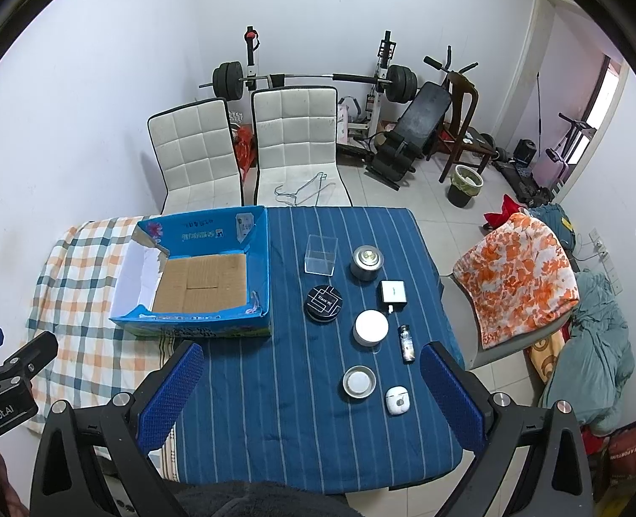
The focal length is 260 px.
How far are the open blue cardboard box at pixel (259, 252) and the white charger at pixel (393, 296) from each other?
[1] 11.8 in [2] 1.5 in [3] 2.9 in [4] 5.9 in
1
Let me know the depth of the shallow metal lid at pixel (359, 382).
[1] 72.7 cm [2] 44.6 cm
2
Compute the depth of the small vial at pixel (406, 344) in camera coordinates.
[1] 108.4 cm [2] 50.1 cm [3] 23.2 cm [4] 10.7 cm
2
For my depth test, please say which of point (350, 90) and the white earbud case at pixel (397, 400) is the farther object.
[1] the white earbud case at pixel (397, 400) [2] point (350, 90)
2
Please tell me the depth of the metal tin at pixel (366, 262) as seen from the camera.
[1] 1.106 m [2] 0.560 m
2
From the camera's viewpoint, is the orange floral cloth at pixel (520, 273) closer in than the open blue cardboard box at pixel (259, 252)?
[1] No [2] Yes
1
